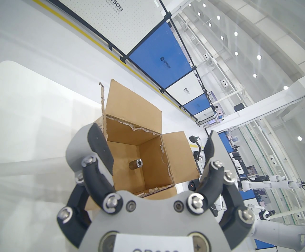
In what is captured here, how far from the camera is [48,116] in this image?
352 millimetres

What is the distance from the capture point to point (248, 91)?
16.264 feet

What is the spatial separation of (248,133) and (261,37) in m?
4.086

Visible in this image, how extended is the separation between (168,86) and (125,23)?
1722 millimetres

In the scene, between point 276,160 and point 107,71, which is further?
point 276,160

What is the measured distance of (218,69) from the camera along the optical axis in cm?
517.1

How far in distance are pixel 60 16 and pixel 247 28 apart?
6501 mm

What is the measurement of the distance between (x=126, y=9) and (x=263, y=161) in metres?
7.003

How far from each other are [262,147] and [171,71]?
5423 millimetres

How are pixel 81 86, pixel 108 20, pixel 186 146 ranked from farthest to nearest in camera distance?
1. pixel 108 20
2. pixel 81 86
3. pixel 186 146

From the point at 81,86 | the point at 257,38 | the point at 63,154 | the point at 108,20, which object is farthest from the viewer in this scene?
the point at 257,38

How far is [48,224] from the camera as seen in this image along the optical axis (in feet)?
0.807

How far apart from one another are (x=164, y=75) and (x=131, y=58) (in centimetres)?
88.9

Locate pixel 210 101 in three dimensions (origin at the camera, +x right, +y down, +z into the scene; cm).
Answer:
(199.7, -88.6, 407.3)

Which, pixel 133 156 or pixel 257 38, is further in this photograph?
pixel 257 38

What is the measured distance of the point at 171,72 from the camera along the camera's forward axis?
2.763 meters

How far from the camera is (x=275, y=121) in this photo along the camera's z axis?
4576 millimetres

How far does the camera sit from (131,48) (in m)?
2.150

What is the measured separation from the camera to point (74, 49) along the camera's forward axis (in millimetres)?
1457

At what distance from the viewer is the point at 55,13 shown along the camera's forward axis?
56.93 inches

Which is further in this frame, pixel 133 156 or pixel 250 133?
pixel 250 133

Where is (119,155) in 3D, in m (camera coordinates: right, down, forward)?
(-0.153, 0.127, 0.496)

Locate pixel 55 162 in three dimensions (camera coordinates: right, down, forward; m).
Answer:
(-0.289, 0.105, 0.317)
